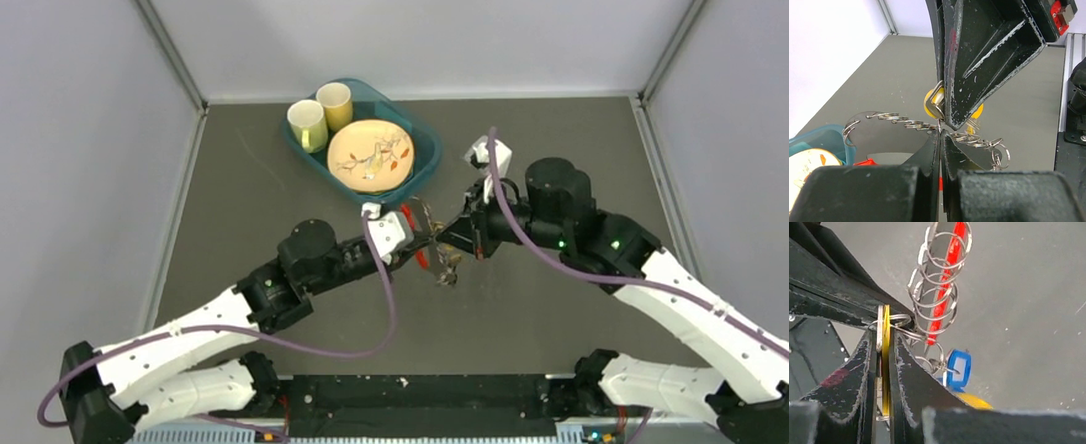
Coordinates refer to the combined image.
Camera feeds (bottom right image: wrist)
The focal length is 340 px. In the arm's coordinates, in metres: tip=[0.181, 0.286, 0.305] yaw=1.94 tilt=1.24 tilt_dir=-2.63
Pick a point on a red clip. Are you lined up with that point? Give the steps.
Red clip: at (941, 293)
Where the gripper would land if lowered straight down: (980, 384)
Gap right in the picture ≈ 0.023 m, ignoring height (the point only appears left of the landing spot because of the viewpoint)
Gap up in the picture ≈ 0.020 m
Picture right, in the arm's axes = (cos(yaw), sin(yaw)) = (cos(1.94), sin(1.94)) = (-0.361, 0.933)
Picture up, in the arm's axes = (-sin(yaw), cos(yaw)) = (-0.933, -0.361)
Move = gap right × picture right + gap up × picture up = 0.023 × (-0.361, 0.933) + 0.020 × (-0.933, -0.361) = (-0.027, 0.014) m
New position = tip + move = (0.181, 0.286) + (-0.027, 0.014) = (0.154, 0.300) m
Length of the move = √((-0.027)² + 0.014²) = 0.030 m
Lined up (within 0.02 m)? 0.030 ≥ 0.02, so no
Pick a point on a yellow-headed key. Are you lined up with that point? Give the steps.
Yellow-headed key: at (887, 327)
Where the gripper would land if lowered straight down: (980, 384)
Gap right in the picture ≈ 0.008 m, ignoring height (the point only appears left of the landing spot because of the viewpoint)
Gap up in the picture ≈ 0.000 m
Picture right, in the arm's axes = (cos(yaw), sin(yaw)) = (cos(1.94), sin(1.94)) = (-0.361, 0.933)
Picture up, in the arm's axes = (-sin(yaw), cos(yaw)) = (-0.933, -0.361)
Move = gap right × picture right + gap up × picture up = 0.008 × (-0.361, 0.933) + 0.000 × (-0.933, -0.361) = (-0.003, 0.007) m
New position = tip + move = (0.181, 0.286) + (-0.003, 0.007) = (0.178, 0.293) m
Length of the move = √((-0.003)² + 0.007²) = 0.008 m
Lined up (within 0.02 m)? 0.008 < 0.02, so yes
